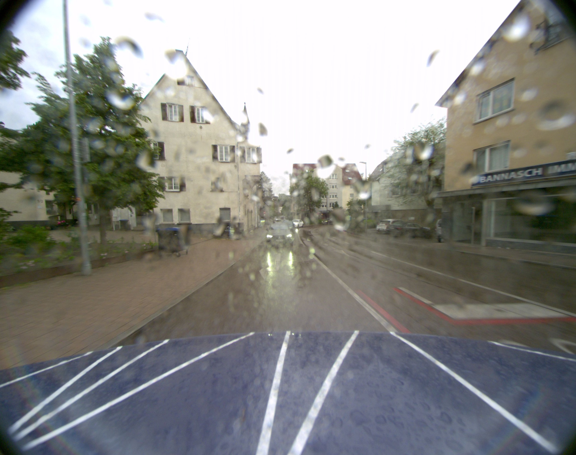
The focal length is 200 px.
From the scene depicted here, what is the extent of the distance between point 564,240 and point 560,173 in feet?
20.3

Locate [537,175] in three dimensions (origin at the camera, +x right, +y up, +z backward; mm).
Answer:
(10292, 2266, -8396)

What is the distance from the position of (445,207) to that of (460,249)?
9.55 ft

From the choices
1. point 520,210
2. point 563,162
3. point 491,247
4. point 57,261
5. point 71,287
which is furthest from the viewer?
point 520,210

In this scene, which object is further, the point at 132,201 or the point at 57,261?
the point at 132,201

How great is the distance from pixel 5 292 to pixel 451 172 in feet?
59.7

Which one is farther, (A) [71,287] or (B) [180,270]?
(B) [180,270]

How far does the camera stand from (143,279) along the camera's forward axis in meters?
6.12

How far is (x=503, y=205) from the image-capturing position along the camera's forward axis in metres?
10.5

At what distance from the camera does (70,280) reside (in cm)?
573

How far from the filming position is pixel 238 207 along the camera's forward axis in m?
18.7

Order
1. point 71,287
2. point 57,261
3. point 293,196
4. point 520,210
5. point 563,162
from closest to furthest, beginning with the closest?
point 71,287
point 57,261
point 563,162
point 520,210
point 293,196

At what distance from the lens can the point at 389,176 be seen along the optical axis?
20.5 m

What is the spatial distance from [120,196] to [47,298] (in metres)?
4.36

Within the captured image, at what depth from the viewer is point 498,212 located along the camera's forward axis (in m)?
10.5

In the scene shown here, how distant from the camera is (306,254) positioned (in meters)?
10.7

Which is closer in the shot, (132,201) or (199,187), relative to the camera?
(132,201)

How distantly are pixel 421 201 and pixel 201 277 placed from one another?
24055mm

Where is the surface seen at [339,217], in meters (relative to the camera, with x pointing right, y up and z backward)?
(13.53, 3.27, -54.51)

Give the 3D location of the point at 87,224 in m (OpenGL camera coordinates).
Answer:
(-19.12, 0.48, -19.23)

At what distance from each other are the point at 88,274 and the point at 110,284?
1045 millimetres

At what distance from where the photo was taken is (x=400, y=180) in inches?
861

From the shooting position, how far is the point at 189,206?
58.2 feet
